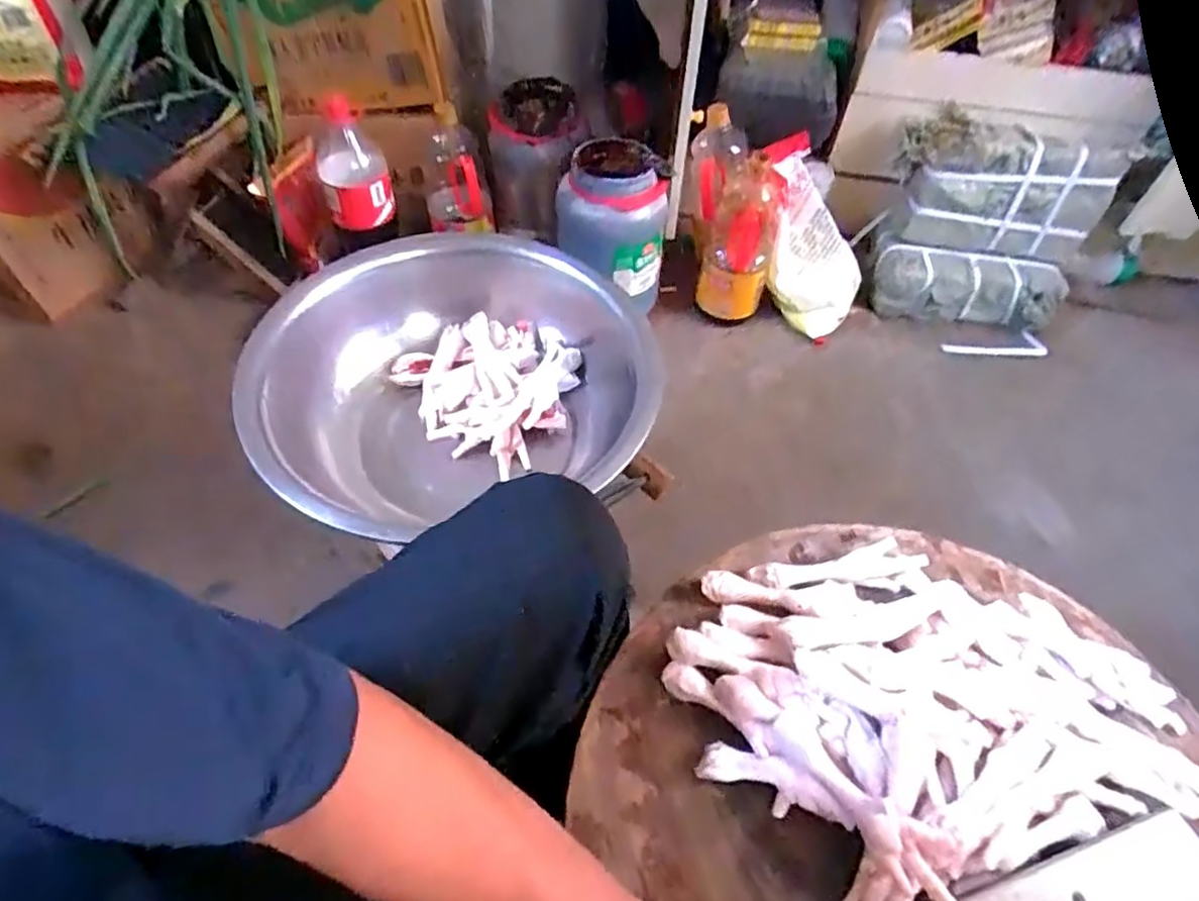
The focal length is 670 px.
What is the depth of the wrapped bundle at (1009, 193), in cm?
112.7
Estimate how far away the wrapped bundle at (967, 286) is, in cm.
117.0
